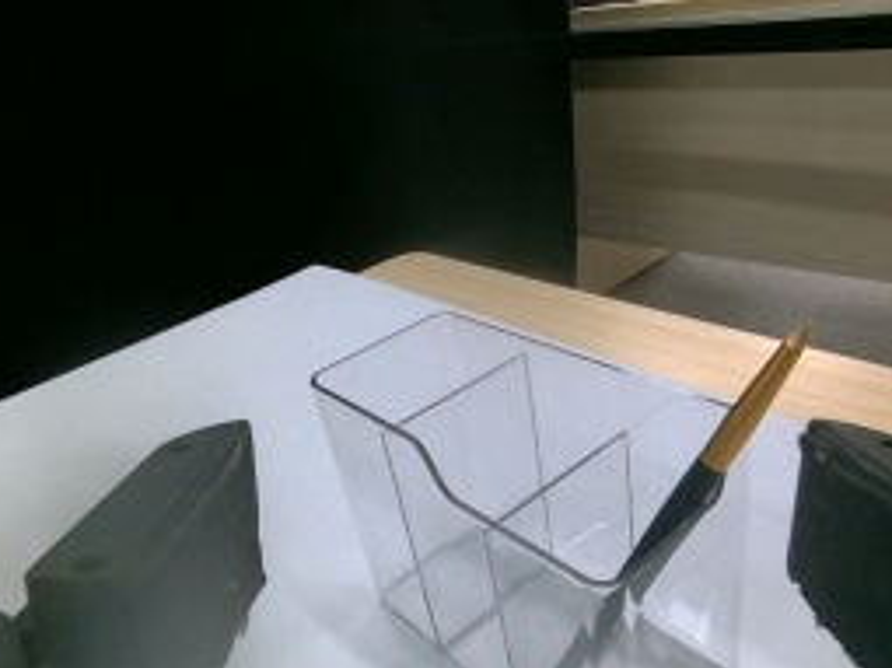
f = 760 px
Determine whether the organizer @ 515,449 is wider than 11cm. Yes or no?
Yes
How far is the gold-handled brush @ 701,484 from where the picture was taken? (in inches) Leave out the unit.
7
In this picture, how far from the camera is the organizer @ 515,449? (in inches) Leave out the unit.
10
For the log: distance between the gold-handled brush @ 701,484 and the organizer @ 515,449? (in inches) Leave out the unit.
4
